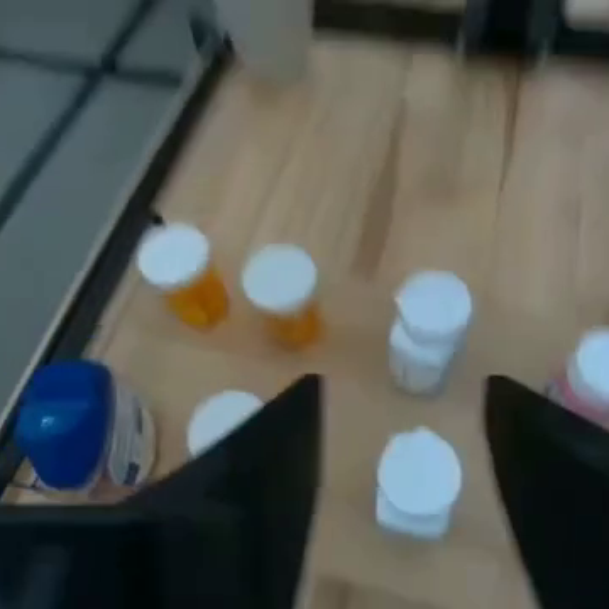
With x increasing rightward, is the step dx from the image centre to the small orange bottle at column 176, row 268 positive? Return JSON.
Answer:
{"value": "no"}
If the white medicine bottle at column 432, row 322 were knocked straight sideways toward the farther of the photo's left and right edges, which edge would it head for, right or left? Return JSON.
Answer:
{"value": "left"}
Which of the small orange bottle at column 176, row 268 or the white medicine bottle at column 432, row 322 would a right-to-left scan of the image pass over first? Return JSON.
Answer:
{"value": "the white medicine bottle"}
